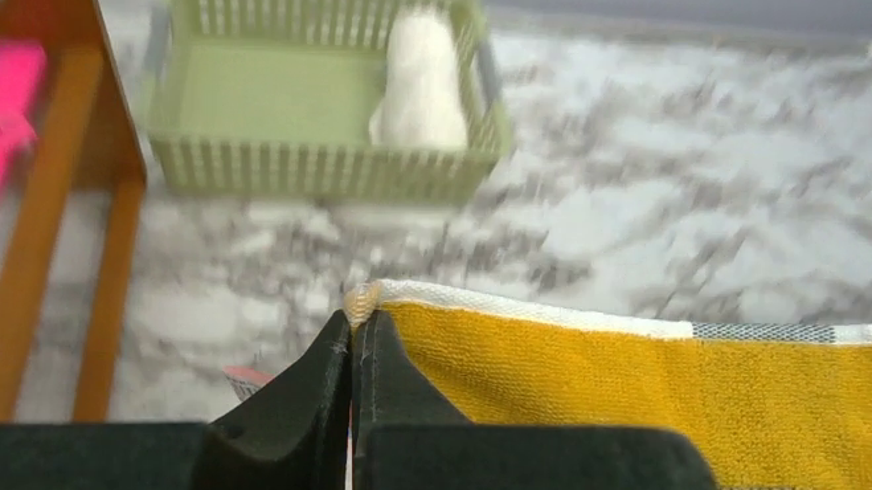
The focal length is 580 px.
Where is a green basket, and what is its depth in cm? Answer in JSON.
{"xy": [266, 48], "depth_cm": 59.1}
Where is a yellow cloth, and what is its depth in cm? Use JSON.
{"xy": [811, 419], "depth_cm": 18.0}
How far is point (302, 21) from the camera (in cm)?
57.3
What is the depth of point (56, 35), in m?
0.336
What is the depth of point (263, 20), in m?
0.569
